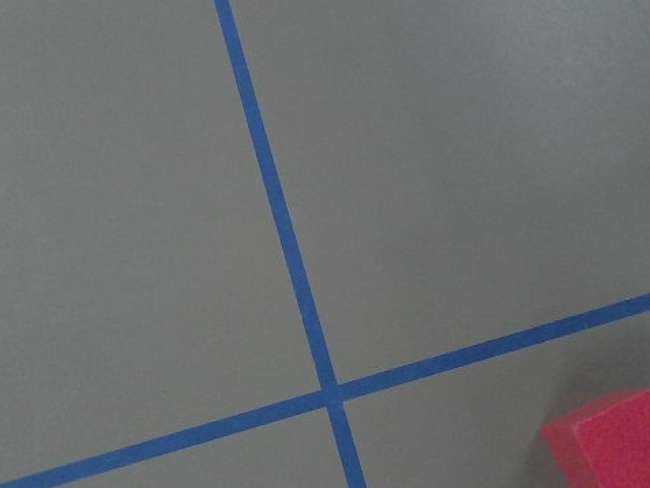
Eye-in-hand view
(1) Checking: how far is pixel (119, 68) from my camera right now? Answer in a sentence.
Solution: I'd estimate 43.3 cm.
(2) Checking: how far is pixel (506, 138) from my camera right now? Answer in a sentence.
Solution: I'd estimate 41.9 cm.
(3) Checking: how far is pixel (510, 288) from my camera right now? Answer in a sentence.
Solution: I'd estimate 39.3 cm.
